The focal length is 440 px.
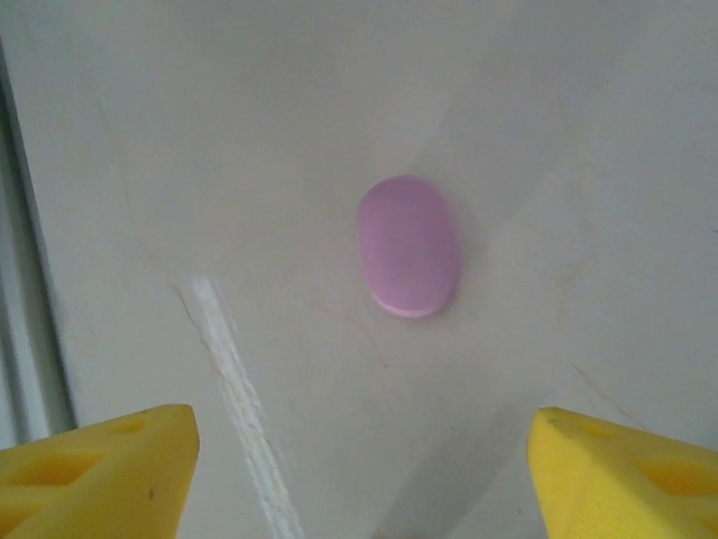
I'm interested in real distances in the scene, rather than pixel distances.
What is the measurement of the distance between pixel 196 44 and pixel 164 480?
0.848 feet

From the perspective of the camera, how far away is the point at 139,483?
0.071 meters

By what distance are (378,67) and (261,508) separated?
0.220 meters

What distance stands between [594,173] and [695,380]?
0.306 ft

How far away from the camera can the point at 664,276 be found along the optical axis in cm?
17.9

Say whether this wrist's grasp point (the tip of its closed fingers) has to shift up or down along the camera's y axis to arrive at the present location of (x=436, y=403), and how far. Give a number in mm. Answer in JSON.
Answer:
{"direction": "down", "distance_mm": 23}

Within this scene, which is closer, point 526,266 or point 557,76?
point 526,266

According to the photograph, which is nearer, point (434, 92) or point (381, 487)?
point (381, 487)

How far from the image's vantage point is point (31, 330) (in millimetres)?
231

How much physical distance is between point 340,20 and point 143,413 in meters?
0.235

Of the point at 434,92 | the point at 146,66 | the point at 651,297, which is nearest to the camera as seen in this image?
the point at 651,297

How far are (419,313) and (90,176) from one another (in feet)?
0.666

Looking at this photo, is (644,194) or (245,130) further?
(245,130)

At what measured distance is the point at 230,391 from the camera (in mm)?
202

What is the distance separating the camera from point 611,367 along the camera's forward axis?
0.174 meters

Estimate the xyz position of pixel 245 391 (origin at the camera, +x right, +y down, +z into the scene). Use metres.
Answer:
(-0.050, 0.056, 0.200)

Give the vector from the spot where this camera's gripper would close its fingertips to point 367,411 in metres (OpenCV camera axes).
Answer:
(0.003, 0.027, 0.094)

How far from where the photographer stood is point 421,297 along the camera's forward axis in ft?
0.641

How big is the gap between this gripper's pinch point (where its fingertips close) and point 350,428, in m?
0.100

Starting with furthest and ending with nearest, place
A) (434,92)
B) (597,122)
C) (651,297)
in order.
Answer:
(434,92) > (597,122) > (651,297)

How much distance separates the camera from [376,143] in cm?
22.1

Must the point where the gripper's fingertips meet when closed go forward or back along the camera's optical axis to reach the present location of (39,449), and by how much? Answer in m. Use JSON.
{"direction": "back", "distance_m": 0.023}

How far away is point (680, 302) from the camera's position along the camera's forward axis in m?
0.176

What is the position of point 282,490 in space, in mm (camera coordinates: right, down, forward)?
(-31, 94, 186)

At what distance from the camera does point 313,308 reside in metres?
0.205

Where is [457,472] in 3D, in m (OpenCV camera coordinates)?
(0.041, 0.082, 0.175)
